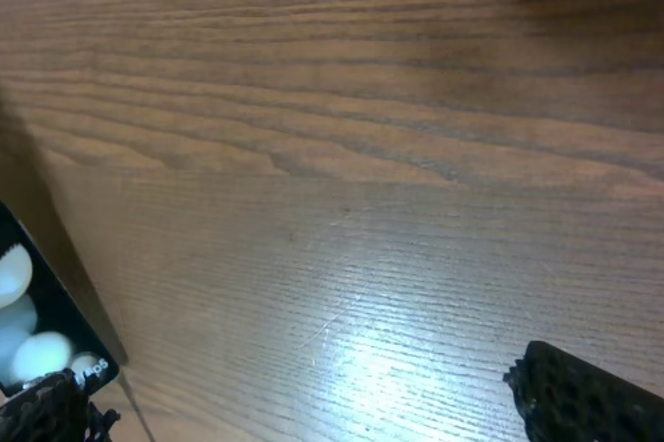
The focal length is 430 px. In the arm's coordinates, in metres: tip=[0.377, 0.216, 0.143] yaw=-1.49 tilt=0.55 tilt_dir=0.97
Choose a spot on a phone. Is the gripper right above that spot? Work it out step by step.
Phone: pixel (24, 326)
Where the gripper would land: (409, 280)
Offset right in the image ~ -0.260 m
Offset up in the image ~ -0.050 m
Image right, in the arm's axes = (cos(yaw), sin(yaw)) = (cos(-1.49), sin(-1.49)) = (0.081, -0.997)
Image up, in the arm's axes = (-sin(yaw), cos(yaw)) = (0.997, 0.081)
Move = offset right * image right + offset up * image up = -0.260 * (0.081, -0.997) + (-0.050) * (0.997, 0.081) = (-0.071, 0.255) m
Target = tip + move = (0.377, 0.216) + (-0.071, 0.255) = (0.306, 0.471) m
Distance to move = sqrt((-0.071)**2 + 0.255**2) = 0.265 m
Lined up (within 0.02 m)? 0.265 >= 0.02, so no
